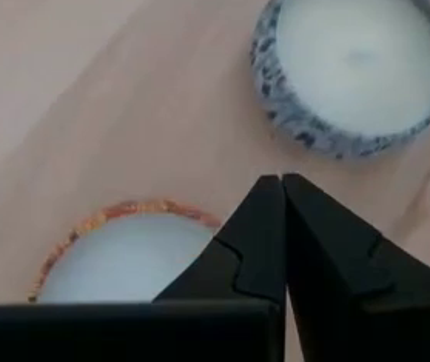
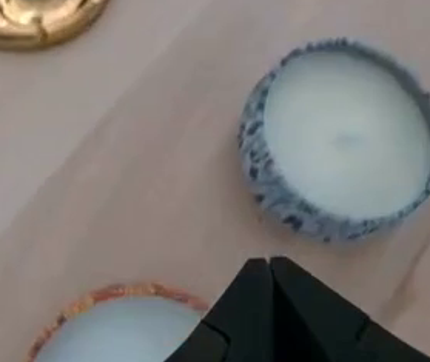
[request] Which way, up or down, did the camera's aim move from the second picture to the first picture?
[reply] down
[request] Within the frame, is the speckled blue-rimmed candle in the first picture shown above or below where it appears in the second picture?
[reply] above
